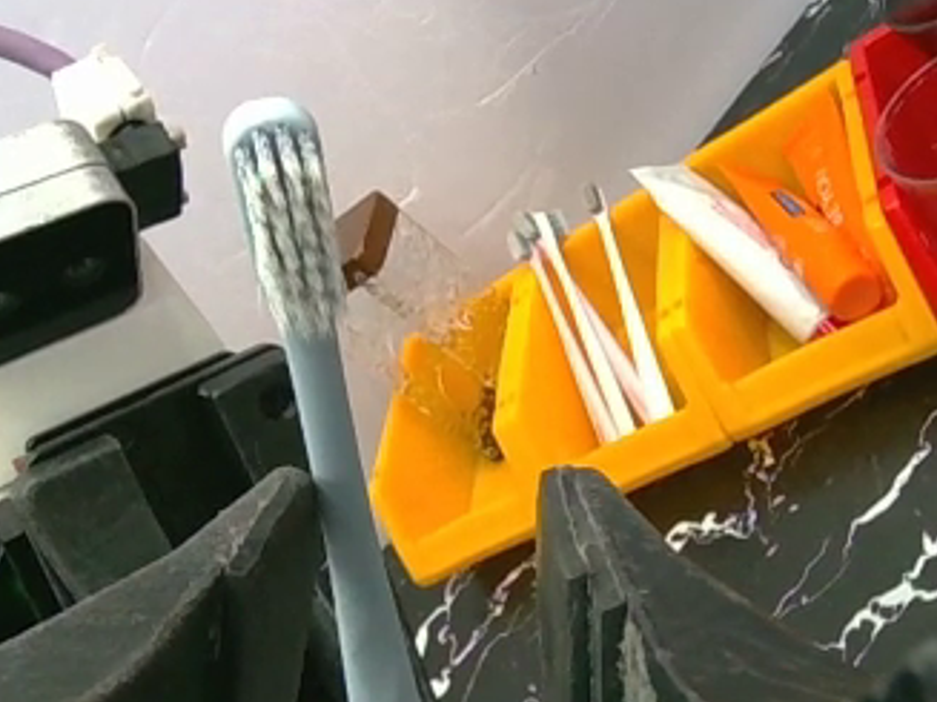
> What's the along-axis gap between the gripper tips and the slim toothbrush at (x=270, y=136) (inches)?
0.3 inches.
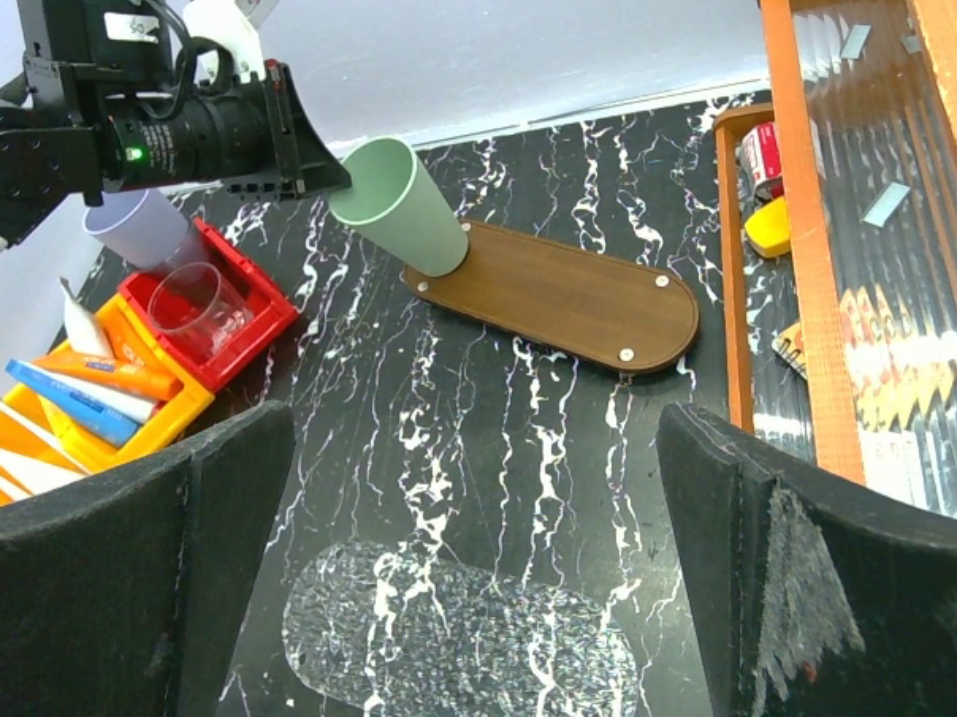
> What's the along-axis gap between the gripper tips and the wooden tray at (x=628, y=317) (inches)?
10.6 inches.
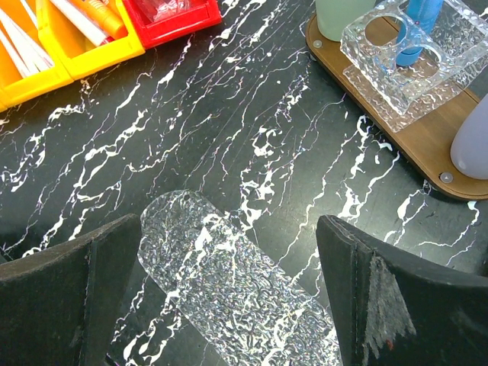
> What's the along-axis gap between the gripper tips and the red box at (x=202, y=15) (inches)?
14.6 inches.
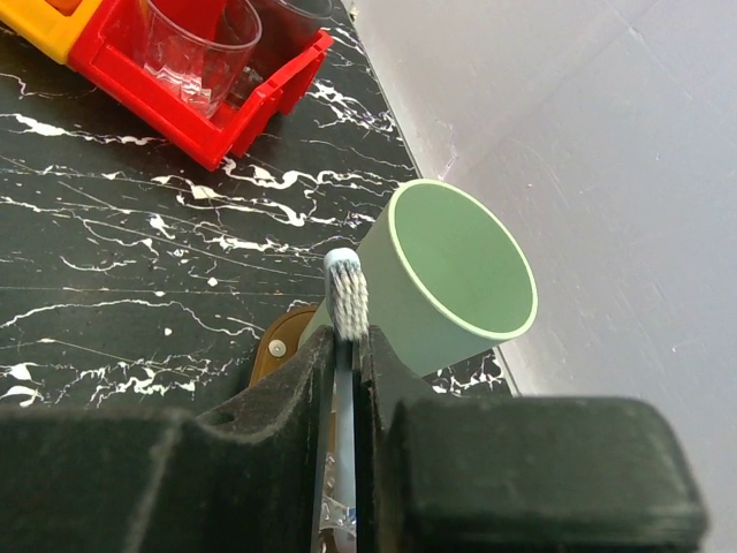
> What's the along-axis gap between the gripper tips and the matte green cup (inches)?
3.2 inches.
